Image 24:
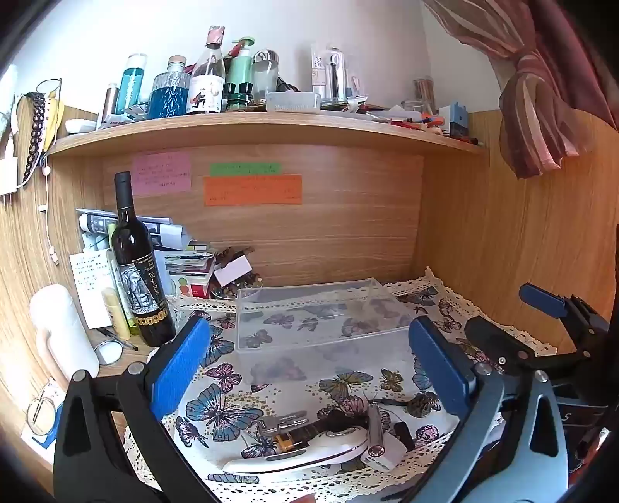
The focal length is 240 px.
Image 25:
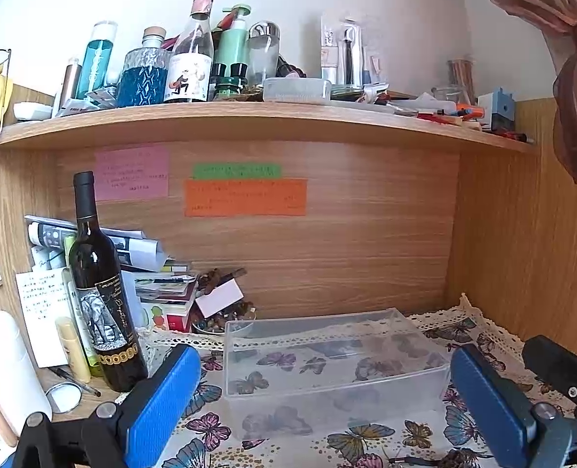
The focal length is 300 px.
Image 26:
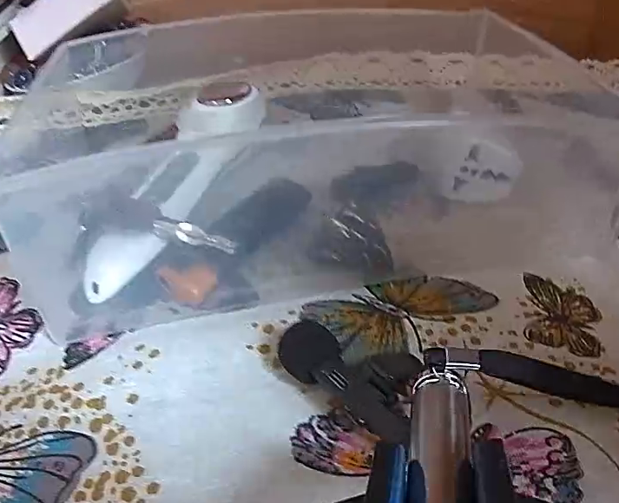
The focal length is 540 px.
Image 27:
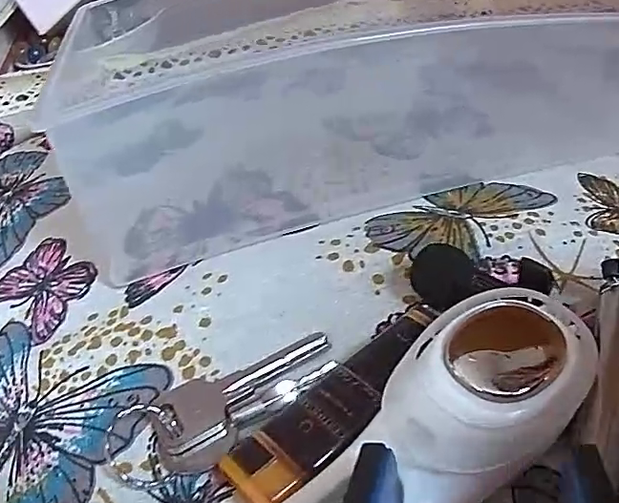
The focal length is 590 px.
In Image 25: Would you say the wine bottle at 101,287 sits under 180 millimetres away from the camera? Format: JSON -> {"value": false}
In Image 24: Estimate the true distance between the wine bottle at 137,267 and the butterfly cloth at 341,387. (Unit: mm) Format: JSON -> {"value_mm": 333}
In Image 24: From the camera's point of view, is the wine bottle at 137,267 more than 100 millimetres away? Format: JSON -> {"value": true}
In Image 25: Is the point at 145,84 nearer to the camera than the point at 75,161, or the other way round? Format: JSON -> {"value": "point at 145,84"}
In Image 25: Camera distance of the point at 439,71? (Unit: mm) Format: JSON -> {"value_mm": 499}
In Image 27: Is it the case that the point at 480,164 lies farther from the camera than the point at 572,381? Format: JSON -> {"value": true}
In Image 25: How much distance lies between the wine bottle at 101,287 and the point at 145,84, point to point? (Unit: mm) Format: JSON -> {"value_mm": 235}
